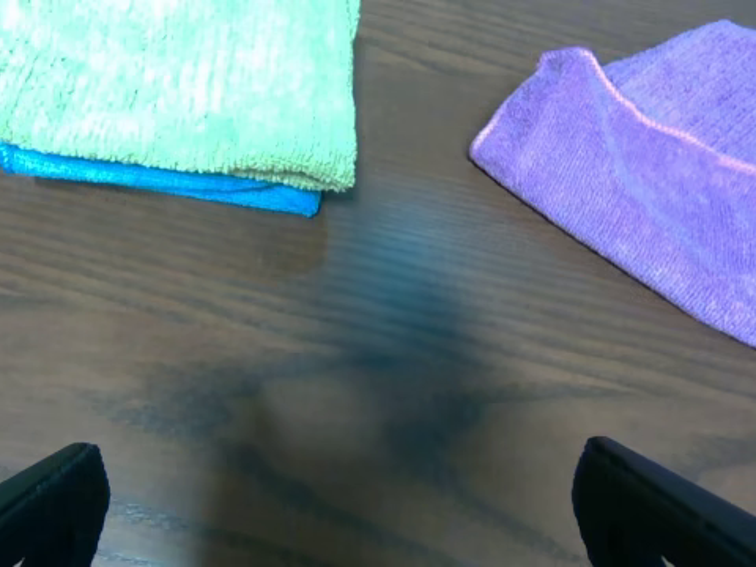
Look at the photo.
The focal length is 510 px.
Q: Specify the displacement of the fingertips to the purple cloth seen at (662, 148), resolved along the gripper's left-right, up-down and forward-back axes.
(A) right: 6.9 inches, up: 0.7 inches, forward: 8.0 inches
(B) left: 6.9 inches, up: 0.7 inches, forward: 8.0 inches
A: (A)
